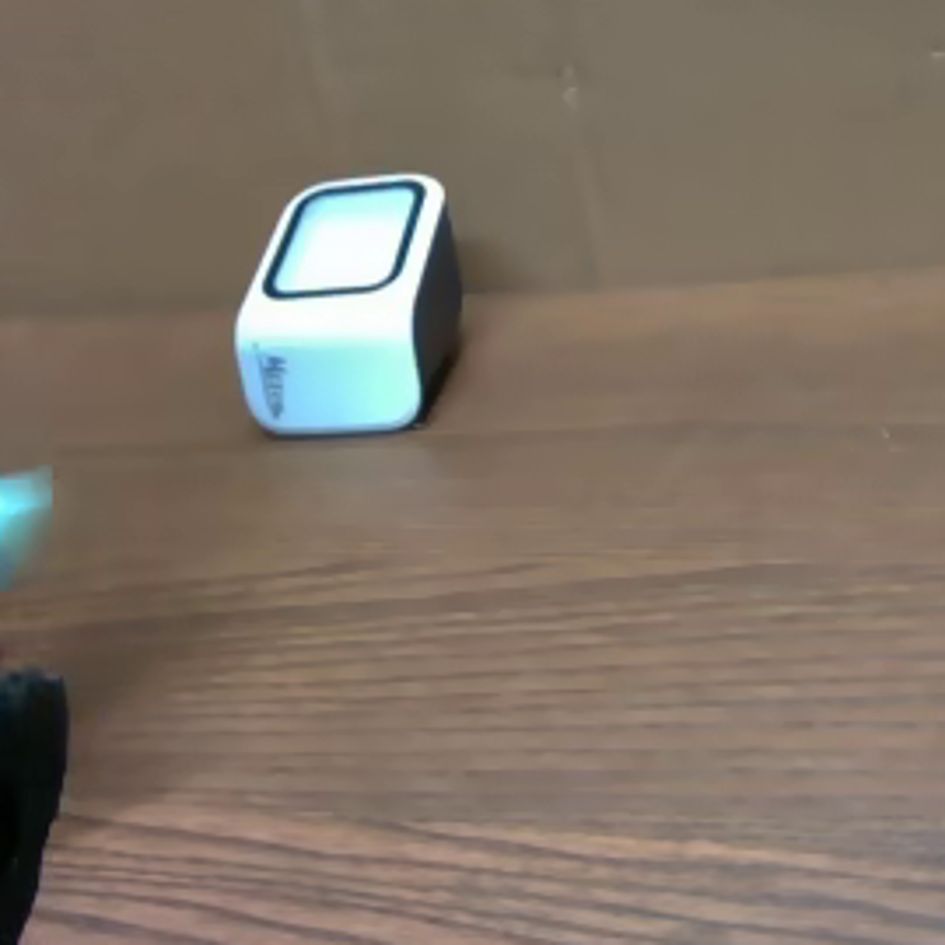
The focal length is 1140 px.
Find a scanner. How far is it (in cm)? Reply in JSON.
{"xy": [348, 306], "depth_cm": 52.8}
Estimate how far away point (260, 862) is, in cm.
32.1
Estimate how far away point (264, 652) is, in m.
0.404
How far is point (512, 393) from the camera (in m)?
0.559
